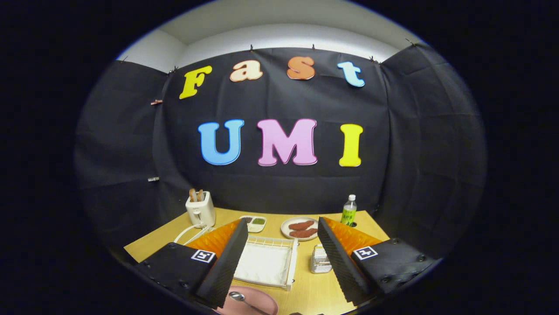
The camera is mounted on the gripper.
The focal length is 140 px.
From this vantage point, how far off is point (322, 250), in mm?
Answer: 387 mm
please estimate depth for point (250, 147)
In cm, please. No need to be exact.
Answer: 81 cm
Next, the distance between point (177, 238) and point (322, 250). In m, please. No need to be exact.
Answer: 0.64 m
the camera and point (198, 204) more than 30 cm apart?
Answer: yes
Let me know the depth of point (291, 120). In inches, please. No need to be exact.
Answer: 31 in
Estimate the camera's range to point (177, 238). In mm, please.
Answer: 438 mm
